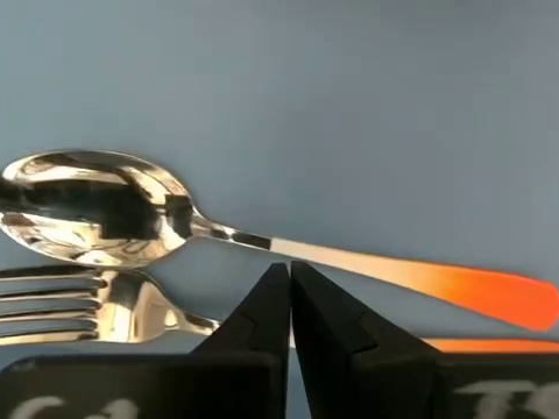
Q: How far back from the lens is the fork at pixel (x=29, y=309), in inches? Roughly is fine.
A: The camera sees the fork at pixel (x=29, y=309) at a depth of 4 inches.
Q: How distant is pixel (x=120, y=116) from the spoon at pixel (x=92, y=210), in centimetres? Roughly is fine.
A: The segment joining the spoon at pixel (x=92, y=210) and pixel (x=120, y=116) has a length of 3 centimetres.
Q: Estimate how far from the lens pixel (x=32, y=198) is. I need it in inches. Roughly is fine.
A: The z-distance from the camera to pixel (x=32, y=198) is 4 inches.
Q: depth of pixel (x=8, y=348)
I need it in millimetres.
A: Pixel (x=8, y=348) sits 113 millimetres from the camera.
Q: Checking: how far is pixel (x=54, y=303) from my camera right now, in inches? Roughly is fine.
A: Pixel (x=54, y=303) has a depth from the camera of 4 inches.
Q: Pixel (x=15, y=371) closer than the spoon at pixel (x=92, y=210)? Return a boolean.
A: True
